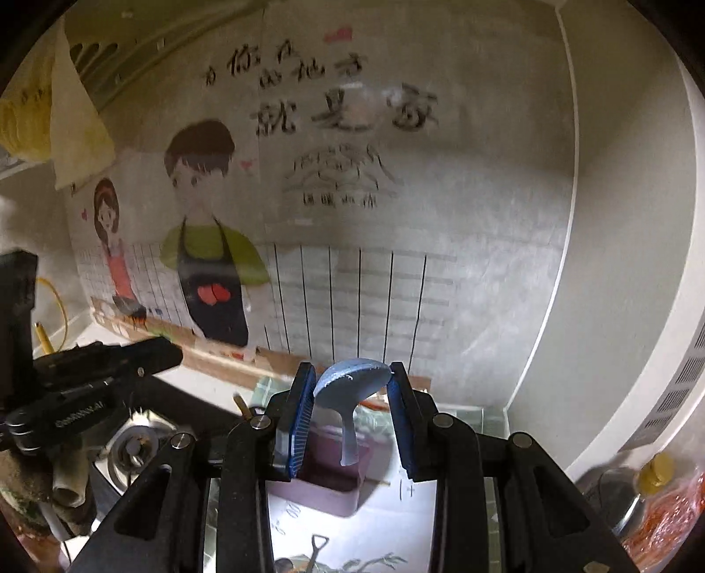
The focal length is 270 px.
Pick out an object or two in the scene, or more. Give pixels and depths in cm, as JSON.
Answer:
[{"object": "wooden stick", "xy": [241, 403], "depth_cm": 33.8}, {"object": "mauve plastic utensil holder", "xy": [334, 498], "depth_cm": 25.9}, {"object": "pale blue spoon", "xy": [352, 382], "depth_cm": 10.9}, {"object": "glossy white mat", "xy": [396, 529], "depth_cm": 27.2}, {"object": "cartoon poster", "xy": [211, 246], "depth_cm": 39.6}]

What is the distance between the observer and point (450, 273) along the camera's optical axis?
31.7 centimetres

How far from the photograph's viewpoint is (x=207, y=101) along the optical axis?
280mm

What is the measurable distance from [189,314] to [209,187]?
27.6 centimetres

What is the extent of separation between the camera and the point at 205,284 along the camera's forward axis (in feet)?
1.440

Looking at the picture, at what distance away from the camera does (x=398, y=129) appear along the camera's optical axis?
0.255 meters

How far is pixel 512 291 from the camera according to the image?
11.95 inches

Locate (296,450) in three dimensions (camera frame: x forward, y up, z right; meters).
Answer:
(0.071, -0.045, -0.017)

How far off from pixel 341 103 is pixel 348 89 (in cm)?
1.9

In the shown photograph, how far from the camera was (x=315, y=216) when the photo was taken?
1.083 feet

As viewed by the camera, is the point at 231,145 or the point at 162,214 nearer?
the point at 231,145

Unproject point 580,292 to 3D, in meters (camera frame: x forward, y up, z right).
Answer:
(0.223, 0.008, 0.255)

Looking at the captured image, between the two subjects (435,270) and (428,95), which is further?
(435,270)

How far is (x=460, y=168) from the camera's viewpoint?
25.8cm

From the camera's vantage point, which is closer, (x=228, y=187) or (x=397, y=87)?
(x=397, y=87)

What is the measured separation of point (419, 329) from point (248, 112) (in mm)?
383

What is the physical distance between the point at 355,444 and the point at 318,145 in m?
0.307

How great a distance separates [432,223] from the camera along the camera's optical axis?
297 millimetres
